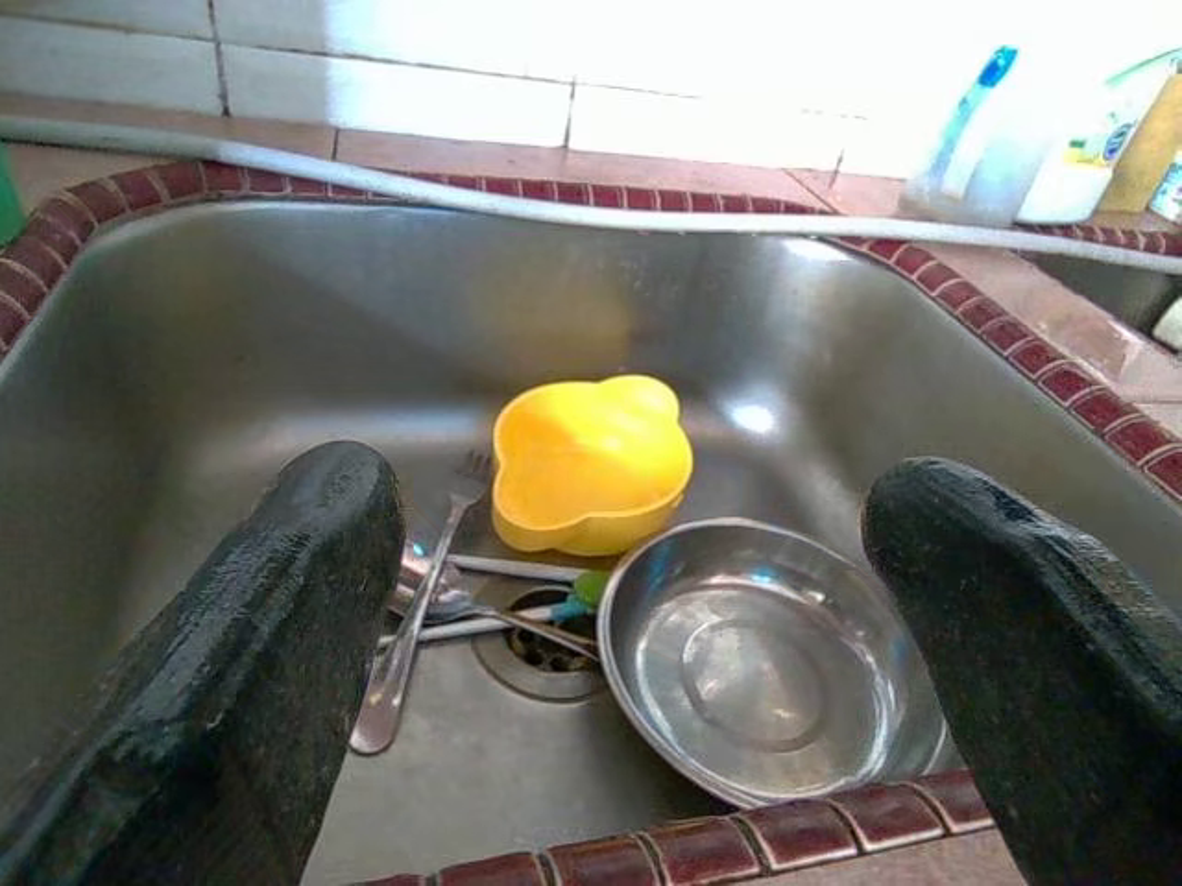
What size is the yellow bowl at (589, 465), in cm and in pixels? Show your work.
Real size ≈ 10.2 cm
Endpoints: (499, 465), (691, 465)
Size in pixels = 691 - 499 = 192 px
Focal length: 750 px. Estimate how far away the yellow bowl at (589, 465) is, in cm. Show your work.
Depth = focal length × real size / size in pixels = 750 × 10.2 / 192 = 39.8 cm
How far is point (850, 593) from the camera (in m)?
0.387
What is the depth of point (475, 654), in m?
0.346
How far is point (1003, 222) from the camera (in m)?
0.436
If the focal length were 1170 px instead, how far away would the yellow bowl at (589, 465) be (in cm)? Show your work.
Depth = focal length × real size / size in pixels = 1170 × 10.2 / 192 = 62.2 cm
